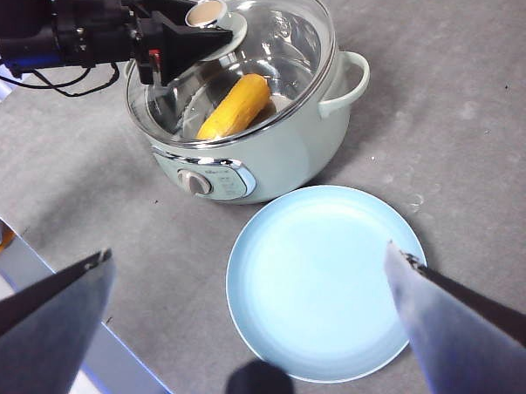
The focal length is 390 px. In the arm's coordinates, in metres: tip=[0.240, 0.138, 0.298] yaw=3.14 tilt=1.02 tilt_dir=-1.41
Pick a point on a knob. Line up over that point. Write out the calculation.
Knob: at (193, 182)
Going straight down, the gripper lands at: (329, 392)
Offset right in the image ≈ -0.118 m
Offset up in the image ≈ 0.193 m
Image right, in the arm's axes = (cos(yaw), sin(yaw)) = (cos(3.14), sin(3.14)) = (-1.000, 0.002)
Image up, in the arm's axes = (-sin(yaw), cos(yaw)) = (-0.002, -1.000)
Move = offset right × image right + offset up × image up = -0.118 × (-1.000, 0.002) + 0.193 × (-0.002, -1.000) = (0.118, -0.193) m
Goal = tip + move = (0.240, 0.138) + (0.118, -0.193) = (0.358, -0.055) m
Distance to move = √(0.118² + (-0.193)²) = 0.226 m
Lined up already (within 0.02 m)? 0.226 ≥ 0.02, so no
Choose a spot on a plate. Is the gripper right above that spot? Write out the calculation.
Plate: at (311, 304)
Going straight down, the gripper lands at: (329, 392)
Offset right in the image ≈ -0.009 m
Offset up in the image ≈ 0.078 m
Image right, in the arm's axes = (cos(yaw), sin(yaw)) = (cos(3.14), sin(3.14)) = (-1.000, 0.002)
Image up, in the arm's axes = (-sin(yaw), cos(yaw)) = (-0.002, -1.000)
Move = offset right × image right + offset up × image up = -0.009 × (-1.000, 0.002) + 0.078 × (-0.002, -1.000) = (0.009, -0.078) m
Goal = tip + move = (0.240, 0.138) + (0.009, -0.078) = (0.249, 0.060) m
Distance to move = √(0.009² + (-0.078)²) = 0.079 m
Lined up (within 0.02 m)? 0.079 ≥ 0.02, so no
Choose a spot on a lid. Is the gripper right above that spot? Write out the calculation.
Lid: at (286, 47)
Going straight down, the gripper lands at: (329, 392)
Offset right in the image ≈ -0.006 m
Offset up in the image ≈ 0.371 m
Image right, in the arm's axes = (cos(yaw), sin(yaw)) = (cos(3.14), sin(3.14)) = (-1.000, 0.002)
Image up, in the arm's axes = (-sin(yaw), cos(yaw)) = (-0.002, -1.000)
Move = offset right × image right + offset up × image up = -0.006 × (-1.000, 0.002) + 0.371 × (-0.002, -1.000) = (0.005, -0.371) m
Goal = tip + move = (0.240, 0.138) + (0.005, -0.371) = (0.245, -0.233) m
Distance to move = √(0.005² + (-0.371)²) = 0.371 m
Lined up (within 0.02 m)? 0.371 ≥ 0.02, so no
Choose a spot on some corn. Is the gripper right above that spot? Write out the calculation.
Corn: at (248, 97)
Going straight down, the gripper lands at: (329, 392)
Offset right in the image ≈ -0.054 m
Offset up in the image ≈ 0.297 m
Image right, in the arm's axes = (cos(yaw), sin(yaw)) = (cos(3.14), sin(3.14)) = (-1.000, 0.002)
Image up, in the arm's axes = (-sin(yaw), cos(yaw)) = (-0.002, -1.000)
Move = offset right × image right + offset up × image up = -0.054 × (-1.000, 0.002) + 0.297 × (-0.002, -1.000) = (0.053, -0.297) m
Goal = tip + move = (0.240, 0.138) + (0.053, -0.297) = (0.293, -0.159) m
Distance to move = √(0.053² + (-0.297)²) = 0.302 m
Lined up (within 0.02 m)? 0.302 ≥ 0.02, so no
